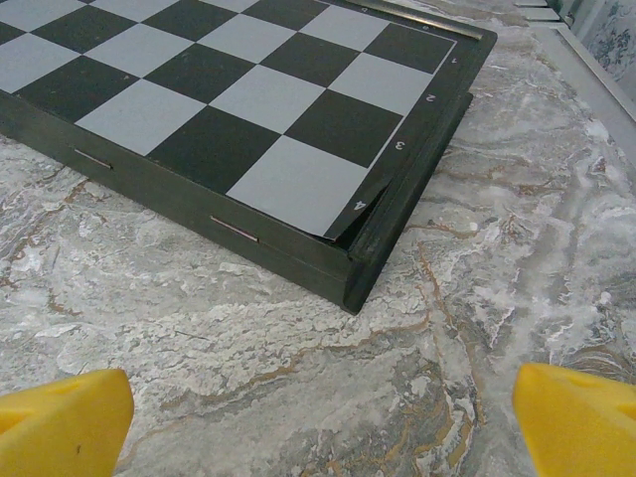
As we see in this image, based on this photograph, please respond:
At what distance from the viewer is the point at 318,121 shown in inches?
6.69

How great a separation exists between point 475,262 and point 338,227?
8.1cm

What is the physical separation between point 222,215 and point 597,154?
0.728 ft

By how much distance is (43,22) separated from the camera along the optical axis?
21.0 centimetres

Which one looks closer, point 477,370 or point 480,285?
point 477,370

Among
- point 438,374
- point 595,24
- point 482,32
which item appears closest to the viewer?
point 438,374

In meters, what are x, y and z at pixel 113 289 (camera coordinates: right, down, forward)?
(-0.087, 0.021, 0.163)

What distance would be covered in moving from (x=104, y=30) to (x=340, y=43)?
5.05 inches

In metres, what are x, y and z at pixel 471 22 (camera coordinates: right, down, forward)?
(0.128, -0.182, 0.323)

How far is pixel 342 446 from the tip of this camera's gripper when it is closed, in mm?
53

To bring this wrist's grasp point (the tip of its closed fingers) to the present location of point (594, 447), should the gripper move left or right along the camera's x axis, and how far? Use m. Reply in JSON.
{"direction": "right", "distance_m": 0.048}

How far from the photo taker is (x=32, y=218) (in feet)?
0.60

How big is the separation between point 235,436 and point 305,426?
0.080ft

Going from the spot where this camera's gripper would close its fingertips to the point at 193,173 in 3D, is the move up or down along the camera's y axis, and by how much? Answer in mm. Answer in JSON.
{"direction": "up", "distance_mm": 61}

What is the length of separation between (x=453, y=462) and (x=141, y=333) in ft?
0.41

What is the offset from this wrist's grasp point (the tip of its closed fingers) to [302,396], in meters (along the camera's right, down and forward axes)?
(-0.007, 0.022, 0.048)

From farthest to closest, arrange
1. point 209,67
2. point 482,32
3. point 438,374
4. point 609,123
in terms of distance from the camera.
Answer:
point 609,123, point 482,32, point 209,67, point 438,374

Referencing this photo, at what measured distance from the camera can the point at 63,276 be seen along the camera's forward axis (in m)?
0.17

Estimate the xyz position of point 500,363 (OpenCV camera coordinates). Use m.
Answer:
(0.071, 0.049, 0.152)

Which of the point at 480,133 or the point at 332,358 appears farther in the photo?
the point at 480,133

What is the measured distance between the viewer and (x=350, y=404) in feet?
0.46

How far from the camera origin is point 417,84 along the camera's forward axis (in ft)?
0.62

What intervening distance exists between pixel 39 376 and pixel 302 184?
120 mm

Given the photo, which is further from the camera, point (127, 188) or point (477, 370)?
point (127, 188)

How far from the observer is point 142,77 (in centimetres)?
18.5

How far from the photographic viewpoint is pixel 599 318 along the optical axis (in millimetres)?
165

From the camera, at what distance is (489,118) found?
0.24 m
